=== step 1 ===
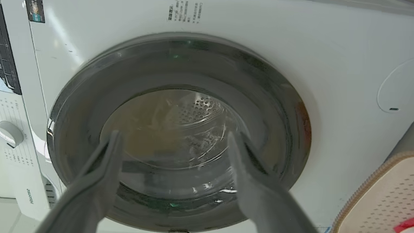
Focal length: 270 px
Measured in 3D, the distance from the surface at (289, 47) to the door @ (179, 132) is 26.5 cm.
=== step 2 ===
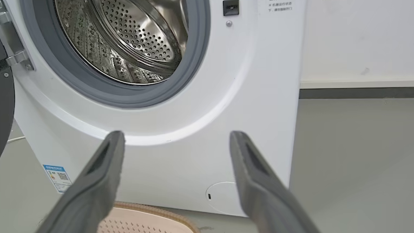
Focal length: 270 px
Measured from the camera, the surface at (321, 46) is 97.3 cm away.
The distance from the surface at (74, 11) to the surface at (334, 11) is 79.8 cm.
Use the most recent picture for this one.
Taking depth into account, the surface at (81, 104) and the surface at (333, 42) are 83.4 cm apart.
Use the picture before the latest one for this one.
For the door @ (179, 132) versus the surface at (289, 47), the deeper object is the door @ (179, 132).
